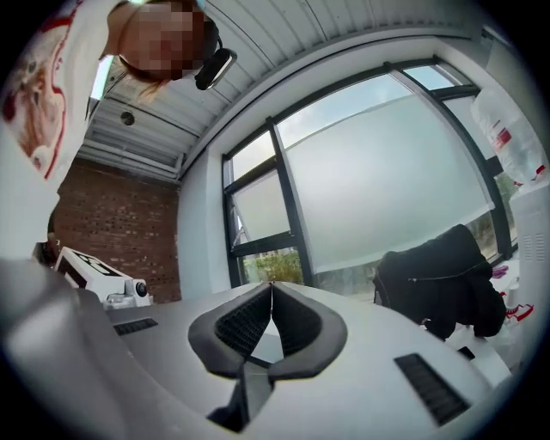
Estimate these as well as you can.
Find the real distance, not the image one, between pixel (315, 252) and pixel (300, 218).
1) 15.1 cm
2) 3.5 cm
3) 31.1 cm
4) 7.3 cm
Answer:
3
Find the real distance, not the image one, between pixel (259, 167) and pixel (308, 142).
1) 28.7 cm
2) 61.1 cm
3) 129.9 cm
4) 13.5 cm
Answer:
2
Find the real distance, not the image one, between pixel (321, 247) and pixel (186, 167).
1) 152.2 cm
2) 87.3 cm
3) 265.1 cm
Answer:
3
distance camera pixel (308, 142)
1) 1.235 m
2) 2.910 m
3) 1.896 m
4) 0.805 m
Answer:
1
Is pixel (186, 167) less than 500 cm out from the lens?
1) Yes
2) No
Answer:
1
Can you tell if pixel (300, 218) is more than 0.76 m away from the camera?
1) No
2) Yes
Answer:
2
